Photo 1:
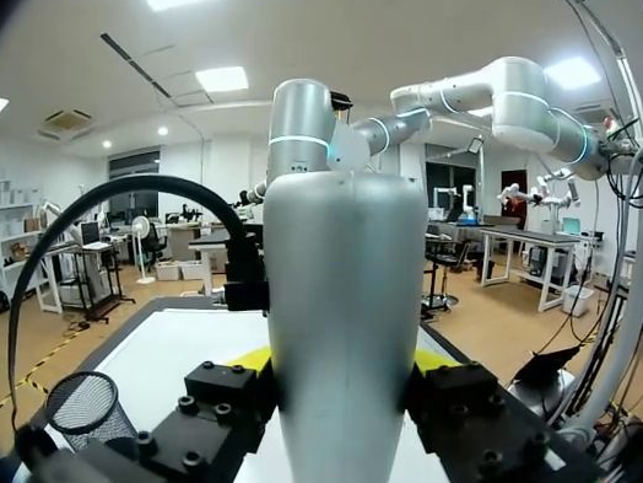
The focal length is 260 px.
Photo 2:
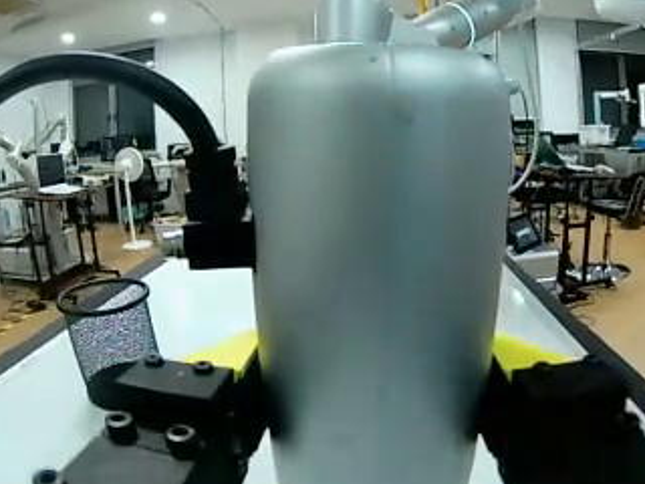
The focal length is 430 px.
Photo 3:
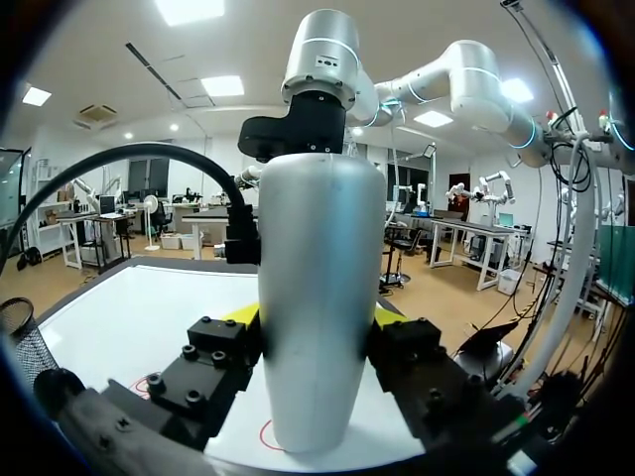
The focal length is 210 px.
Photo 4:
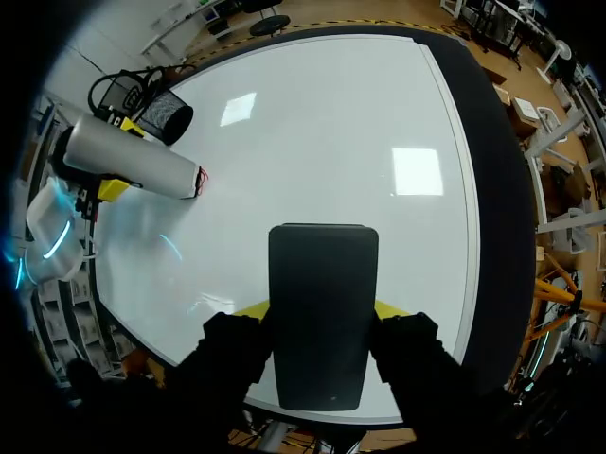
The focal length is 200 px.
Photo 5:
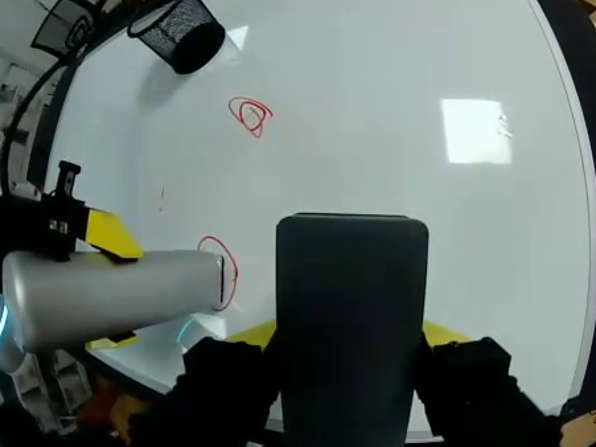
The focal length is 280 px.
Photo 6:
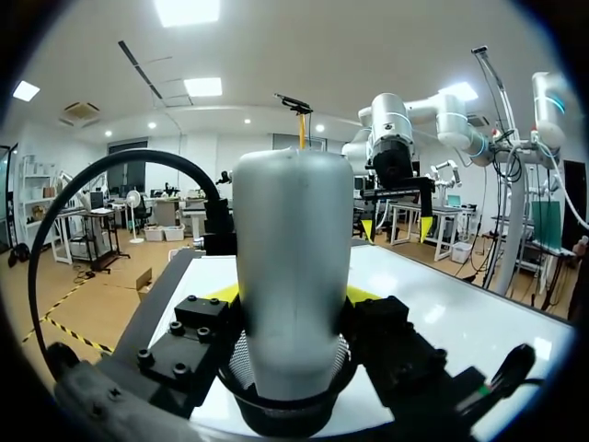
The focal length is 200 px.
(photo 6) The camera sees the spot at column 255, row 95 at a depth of 3.0m.
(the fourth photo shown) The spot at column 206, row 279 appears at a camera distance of 0.2m.
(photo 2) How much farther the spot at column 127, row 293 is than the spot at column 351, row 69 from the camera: 0.3m.
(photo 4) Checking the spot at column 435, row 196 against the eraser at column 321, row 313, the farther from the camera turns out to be the spot at column 435, row 196.
